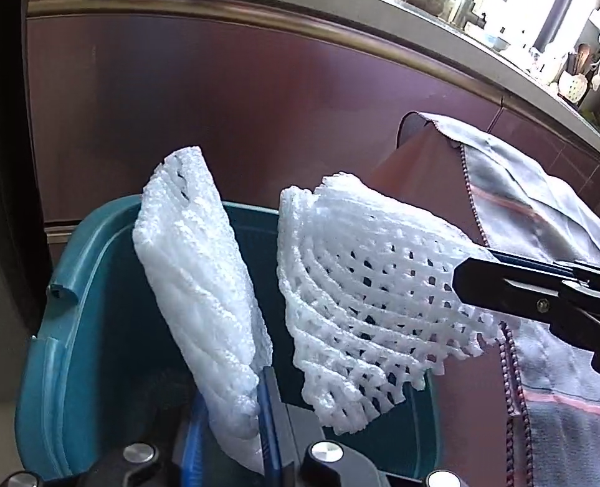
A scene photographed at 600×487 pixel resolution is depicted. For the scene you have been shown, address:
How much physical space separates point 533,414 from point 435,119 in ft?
0.92

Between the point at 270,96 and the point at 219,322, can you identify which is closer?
the point at 219,322

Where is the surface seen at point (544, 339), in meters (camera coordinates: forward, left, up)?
(0.176, -0.138, -0.047)

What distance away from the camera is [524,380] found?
0.15 m

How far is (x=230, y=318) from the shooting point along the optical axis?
10.9cm

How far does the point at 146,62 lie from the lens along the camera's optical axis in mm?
351

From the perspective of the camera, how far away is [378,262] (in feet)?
0.49

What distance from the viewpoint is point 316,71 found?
0.44m

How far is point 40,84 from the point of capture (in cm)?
31.2

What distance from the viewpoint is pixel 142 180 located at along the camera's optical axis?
466mm

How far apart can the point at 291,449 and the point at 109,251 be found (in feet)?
0.53

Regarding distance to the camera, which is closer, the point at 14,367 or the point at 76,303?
the point at 76,303

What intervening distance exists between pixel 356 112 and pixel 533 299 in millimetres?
435

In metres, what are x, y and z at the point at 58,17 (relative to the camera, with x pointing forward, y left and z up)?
(0.271, 0.218, 0.232)

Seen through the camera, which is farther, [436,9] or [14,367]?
[436,9]

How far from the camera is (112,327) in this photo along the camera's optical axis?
0.22 m

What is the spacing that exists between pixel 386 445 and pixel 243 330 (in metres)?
0.14

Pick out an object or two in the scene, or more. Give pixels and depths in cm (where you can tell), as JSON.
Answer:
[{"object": "grey cloth", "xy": [566, 378]}, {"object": "teal bin", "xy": [80, 353], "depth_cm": 15.9}, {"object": "white foam fruit net", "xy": [199, 291]}]
